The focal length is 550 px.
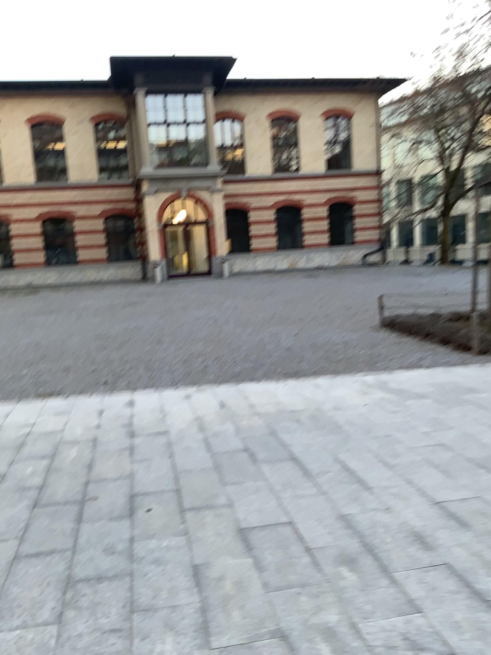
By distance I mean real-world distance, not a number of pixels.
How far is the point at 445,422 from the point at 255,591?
279 cm

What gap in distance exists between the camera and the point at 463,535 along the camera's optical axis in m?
2.85

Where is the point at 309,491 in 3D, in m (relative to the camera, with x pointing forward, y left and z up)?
(3.41, -0.41, -1.07)

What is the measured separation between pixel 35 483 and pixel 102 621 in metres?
1.66

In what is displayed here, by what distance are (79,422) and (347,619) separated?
3.34 meters

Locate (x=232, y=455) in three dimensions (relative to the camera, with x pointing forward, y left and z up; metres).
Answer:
(4.05, 0.09, -1.00)

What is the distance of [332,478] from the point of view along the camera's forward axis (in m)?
3.60

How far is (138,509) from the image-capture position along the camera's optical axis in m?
3.24

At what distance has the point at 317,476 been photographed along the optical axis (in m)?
3.64

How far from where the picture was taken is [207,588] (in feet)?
8.10

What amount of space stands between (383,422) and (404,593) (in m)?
2.42

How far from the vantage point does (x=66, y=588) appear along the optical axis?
250 centimetres

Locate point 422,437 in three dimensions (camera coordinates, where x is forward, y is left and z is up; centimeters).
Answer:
(431, -140, -93)

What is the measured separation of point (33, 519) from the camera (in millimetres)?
3188

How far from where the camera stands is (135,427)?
4.75 meters

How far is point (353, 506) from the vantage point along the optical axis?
3.19 metres
